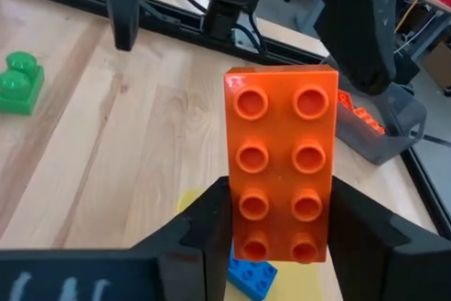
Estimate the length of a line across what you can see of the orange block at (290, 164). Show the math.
Real size ~ 3.1 cm
Opposite edges: (229, 164), (332, 164)
Size in the image = 332 - 229 = 103 px
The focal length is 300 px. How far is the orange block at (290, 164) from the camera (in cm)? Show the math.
Distance = focal length * real size / size in the image = 300 * 3.1 / 103 = 9.0 cm
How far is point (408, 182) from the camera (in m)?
0.491
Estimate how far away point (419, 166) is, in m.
0.505
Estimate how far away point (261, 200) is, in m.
0.092
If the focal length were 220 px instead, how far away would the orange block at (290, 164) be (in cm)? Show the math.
Distance = focal length * real size / size in the image = 220 * 3.1 / 103 = 6.6 cm
